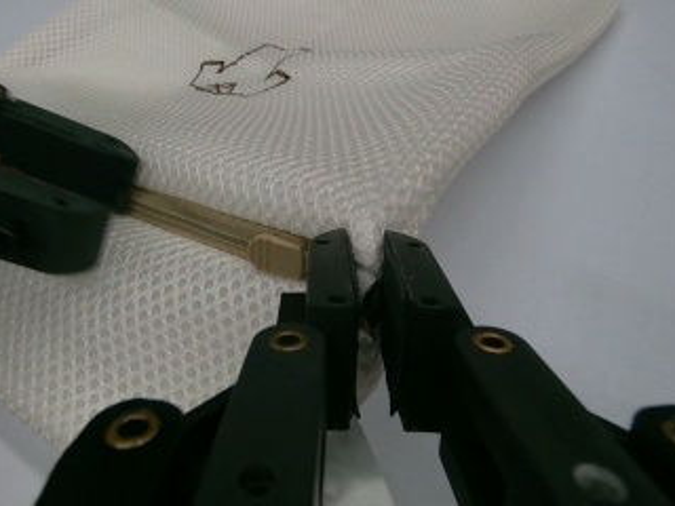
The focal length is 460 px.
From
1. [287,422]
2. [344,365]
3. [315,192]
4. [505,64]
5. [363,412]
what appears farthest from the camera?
[505,64]

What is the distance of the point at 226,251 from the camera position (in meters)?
0.120

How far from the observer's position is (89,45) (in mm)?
262

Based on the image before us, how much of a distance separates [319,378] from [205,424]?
0.017 metres

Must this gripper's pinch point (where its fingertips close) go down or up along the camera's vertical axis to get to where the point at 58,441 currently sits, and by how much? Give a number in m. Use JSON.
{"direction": "down", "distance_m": 0.039}

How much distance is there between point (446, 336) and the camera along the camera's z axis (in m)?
0.076

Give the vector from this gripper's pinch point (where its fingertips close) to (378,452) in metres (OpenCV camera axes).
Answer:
(0.007, 0.050, 0.021)

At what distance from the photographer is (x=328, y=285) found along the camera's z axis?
0.082 metres

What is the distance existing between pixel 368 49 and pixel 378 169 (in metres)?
0.165

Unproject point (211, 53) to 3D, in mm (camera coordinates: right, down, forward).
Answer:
(-74, -117, 265)

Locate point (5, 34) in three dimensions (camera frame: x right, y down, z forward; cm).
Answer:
(-22.2, -14.6, 29.7)

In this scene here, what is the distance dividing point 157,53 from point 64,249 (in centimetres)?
19.6

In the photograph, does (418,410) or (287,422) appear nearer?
(287,422)

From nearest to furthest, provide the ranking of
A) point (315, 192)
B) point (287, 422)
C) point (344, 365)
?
point (287, 422) → point (344, 365) → point (315, 192)

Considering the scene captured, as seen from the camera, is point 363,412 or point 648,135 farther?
point 648,135

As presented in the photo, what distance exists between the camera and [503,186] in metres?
0.196

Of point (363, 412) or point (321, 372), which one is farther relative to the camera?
point (363, 412)

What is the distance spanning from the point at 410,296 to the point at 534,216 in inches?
5.11

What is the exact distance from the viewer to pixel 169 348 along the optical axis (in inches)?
4.31

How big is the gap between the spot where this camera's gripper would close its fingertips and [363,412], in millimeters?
49

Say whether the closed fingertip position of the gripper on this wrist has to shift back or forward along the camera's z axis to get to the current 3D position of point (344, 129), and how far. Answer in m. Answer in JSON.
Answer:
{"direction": "forward", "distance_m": 0.050}

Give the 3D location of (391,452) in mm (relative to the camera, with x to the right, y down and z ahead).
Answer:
(16, 58, 134)

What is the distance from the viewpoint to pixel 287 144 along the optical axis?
146 mm

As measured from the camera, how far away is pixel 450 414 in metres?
0.075

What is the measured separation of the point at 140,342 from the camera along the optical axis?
112 mm

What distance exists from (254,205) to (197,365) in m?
0.042

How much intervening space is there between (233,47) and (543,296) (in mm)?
218
